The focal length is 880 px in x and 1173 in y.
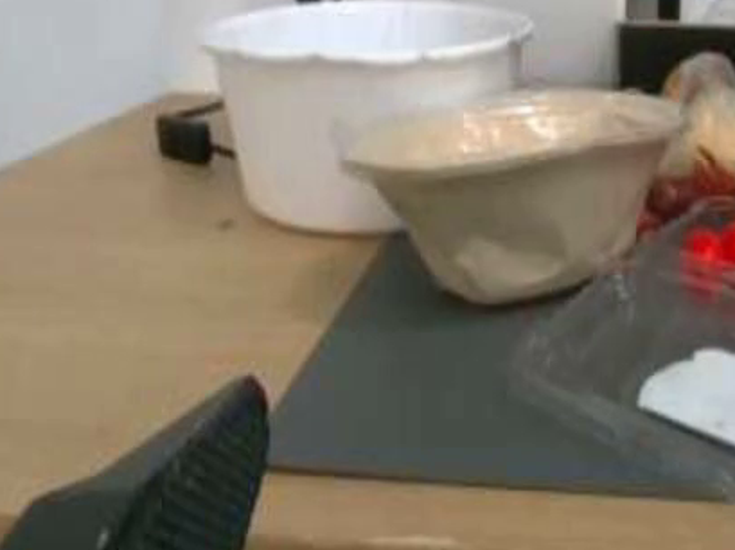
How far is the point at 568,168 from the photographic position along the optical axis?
422 mm

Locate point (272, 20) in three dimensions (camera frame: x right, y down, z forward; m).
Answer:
(-0.068, -0.146, 0.703)

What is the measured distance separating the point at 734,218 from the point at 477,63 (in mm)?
171

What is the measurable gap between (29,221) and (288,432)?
330 millimetres

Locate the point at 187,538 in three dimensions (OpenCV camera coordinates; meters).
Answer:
(-0.020, 0.023, 0.106)

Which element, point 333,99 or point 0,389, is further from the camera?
point 333,99

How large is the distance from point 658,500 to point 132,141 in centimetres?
61.0

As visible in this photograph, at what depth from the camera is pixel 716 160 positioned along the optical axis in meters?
0.580

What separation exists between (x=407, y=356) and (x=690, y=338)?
135mm

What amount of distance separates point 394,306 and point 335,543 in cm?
17.2

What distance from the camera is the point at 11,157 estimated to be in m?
1.083

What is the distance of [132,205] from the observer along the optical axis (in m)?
0.657

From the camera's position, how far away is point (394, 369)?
0.415 meters

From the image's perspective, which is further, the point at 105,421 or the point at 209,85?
the point at 209,85

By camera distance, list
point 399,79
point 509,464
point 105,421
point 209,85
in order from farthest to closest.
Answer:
1. point 209,85
2. point 399,79
3. point 105,421
4. point 509,464

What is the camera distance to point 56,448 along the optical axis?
15.45 inches

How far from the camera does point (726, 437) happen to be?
13.07 inches

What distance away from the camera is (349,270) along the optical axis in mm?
525

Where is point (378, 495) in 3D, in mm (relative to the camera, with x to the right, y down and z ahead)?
(5, 62, 335)

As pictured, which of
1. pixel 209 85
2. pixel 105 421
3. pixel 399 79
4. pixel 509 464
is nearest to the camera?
pixel 509 464

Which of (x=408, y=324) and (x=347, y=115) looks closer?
(x=408, y=324)

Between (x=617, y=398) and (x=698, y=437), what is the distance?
48 millimetres

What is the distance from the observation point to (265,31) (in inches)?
27.28
